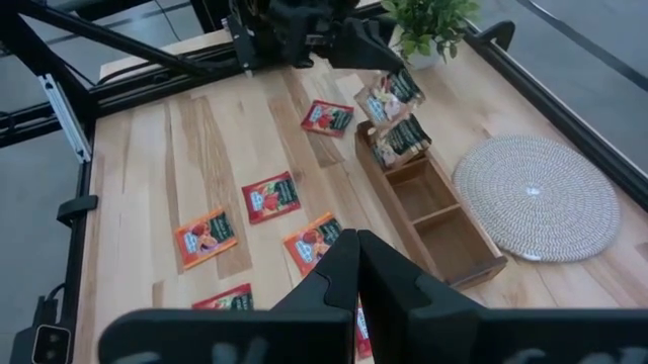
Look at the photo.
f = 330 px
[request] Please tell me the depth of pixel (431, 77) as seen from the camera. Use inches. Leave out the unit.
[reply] 23.0
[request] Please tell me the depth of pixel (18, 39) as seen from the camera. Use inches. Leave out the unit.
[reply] 19.2
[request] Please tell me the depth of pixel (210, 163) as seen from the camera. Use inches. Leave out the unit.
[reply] 20.9
